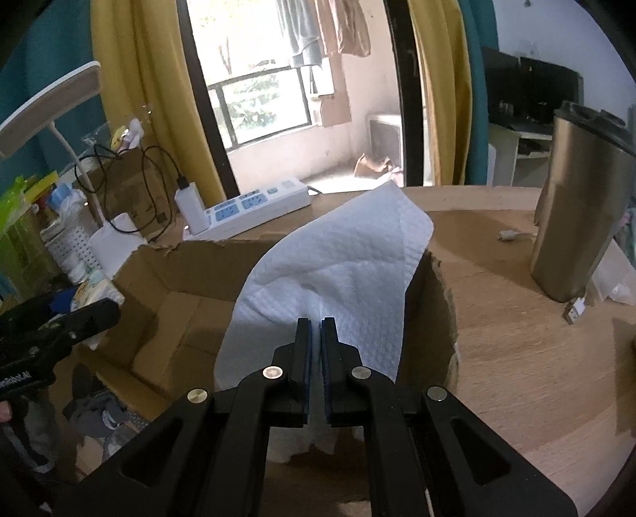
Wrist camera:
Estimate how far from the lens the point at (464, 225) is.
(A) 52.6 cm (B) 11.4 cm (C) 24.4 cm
C
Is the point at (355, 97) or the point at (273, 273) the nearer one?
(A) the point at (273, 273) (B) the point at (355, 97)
A
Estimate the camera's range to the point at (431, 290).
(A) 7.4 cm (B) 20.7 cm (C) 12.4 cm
C
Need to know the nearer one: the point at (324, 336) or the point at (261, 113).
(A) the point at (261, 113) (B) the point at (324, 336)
B
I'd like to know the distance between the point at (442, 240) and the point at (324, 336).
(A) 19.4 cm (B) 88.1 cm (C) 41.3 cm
A
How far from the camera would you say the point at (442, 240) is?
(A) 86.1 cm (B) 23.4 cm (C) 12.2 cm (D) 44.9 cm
B
